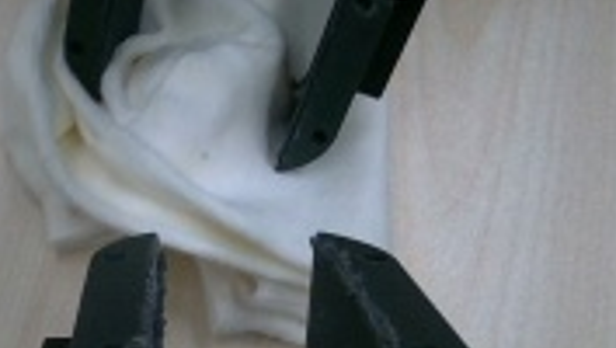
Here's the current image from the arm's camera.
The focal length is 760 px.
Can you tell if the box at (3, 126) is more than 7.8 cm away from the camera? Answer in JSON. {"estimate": null}
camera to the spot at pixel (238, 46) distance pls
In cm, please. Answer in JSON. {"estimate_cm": 14.9}
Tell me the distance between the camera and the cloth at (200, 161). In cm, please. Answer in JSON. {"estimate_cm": 13.6}
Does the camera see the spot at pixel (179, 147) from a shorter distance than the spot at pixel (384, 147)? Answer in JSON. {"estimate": true}
